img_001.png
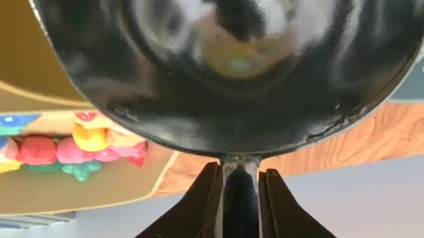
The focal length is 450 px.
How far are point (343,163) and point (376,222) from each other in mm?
122 mm.
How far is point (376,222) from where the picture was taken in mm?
589 mm.
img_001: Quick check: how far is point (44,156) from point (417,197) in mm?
499 mm.
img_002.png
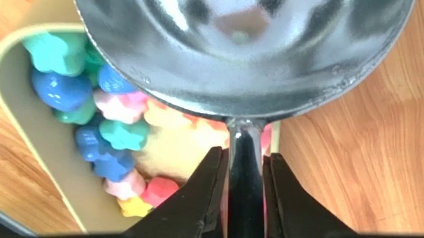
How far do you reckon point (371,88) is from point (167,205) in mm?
135 mm.
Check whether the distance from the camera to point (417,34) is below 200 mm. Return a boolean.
True
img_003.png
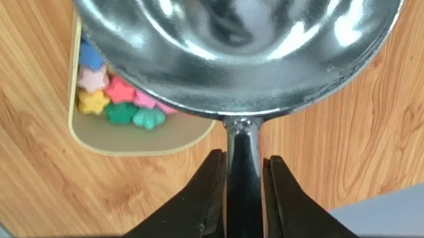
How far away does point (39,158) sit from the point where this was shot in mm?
389 mm.
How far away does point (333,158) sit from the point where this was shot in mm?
500 mm.
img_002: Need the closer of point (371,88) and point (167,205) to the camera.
Point (167,205).
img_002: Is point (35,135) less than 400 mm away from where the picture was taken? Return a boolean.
True
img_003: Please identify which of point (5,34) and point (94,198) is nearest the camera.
Point (5,34).
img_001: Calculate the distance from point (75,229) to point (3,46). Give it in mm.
600 mm.
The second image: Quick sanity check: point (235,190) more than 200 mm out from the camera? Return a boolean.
False
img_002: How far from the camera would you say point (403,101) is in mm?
203 mm.
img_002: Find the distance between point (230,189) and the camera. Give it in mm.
114 mm.
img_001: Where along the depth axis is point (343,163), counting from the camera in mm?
531 mm.
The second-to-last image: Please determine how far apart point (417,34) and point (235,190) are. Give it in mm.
110 mm.
